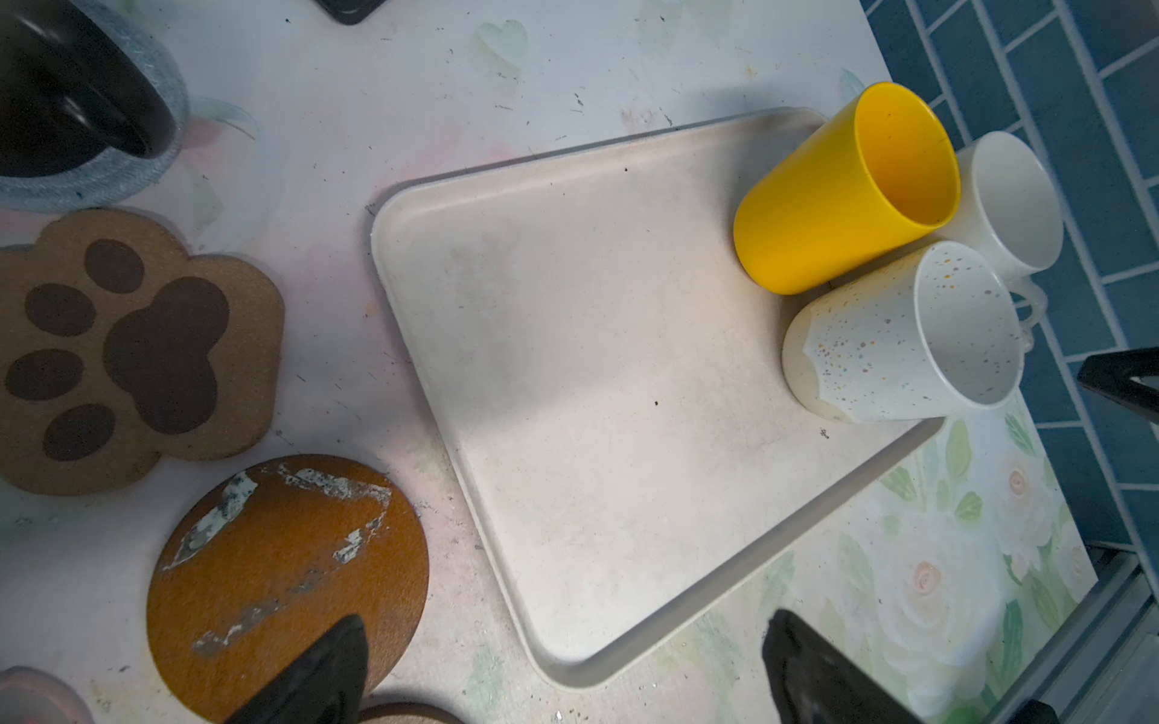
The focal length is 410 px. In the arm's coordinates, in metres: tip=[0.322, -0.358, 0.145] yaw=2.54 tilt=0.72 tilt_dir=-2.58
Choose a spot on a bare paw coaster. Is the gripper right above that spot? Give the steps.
Bare paw coaster: pixel (134, 350)
Going straight down, the gripper lands at: (482, 546)
Offset right in the picture ≈ -0.154 m
Offset up in the picture ≈ 0.085 m
Picture right, in the arm's axes = (cos(yaw), sin(yaw)) = (cos(2.54), sin(2.54)) = (-0.824, 0.566)
Picture up, in the arm's axes = (-sin(yaw), cos(yaw)) = (-0.566, -0.824)
Move = offset right × picture right + offset up × picture up = -0.154 × (-0.824, 0.566) + 0.085 × (-0.566, -0.824) = (0.079, -0.157) m
Target = tip + move = (0.322, -0.358) + (0.079, -0.157) = (0.401, -0.515) m
Length of the move = √(0.079² + (-0.157)²) = 0.176 m
Lined up (within 0.02 m)? 0.176 ≥ 0.02, so no
